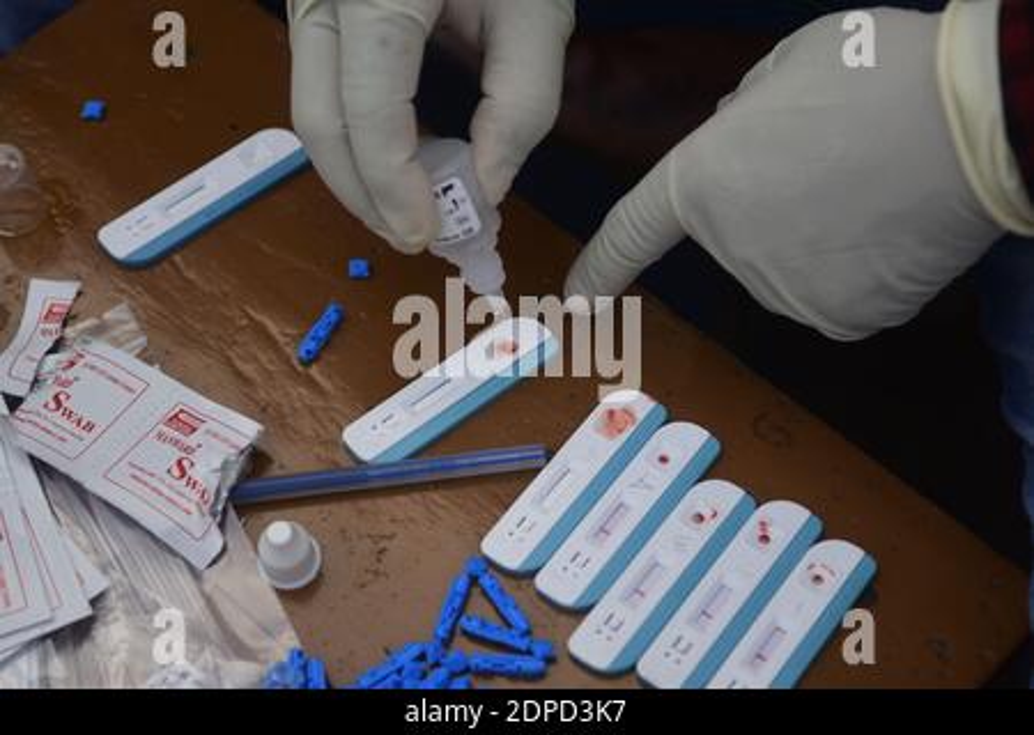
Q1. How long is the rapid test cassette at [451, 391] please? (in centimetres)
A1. about 7.3 centimetres

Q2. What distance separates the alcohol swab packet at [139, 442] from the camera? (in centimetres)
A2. about 56.4 centimetres

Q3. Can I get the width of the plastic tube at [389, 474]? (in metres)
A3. about 0.007 metres

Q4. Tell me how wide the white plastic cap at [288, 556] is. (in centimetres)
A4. about 1.8 centimetres

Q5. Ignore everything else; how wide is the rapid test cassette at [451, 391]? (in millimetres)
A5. about 18 millimetres

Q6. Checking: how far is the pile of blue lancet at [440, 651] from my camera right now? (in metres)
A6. about 0.534 metres

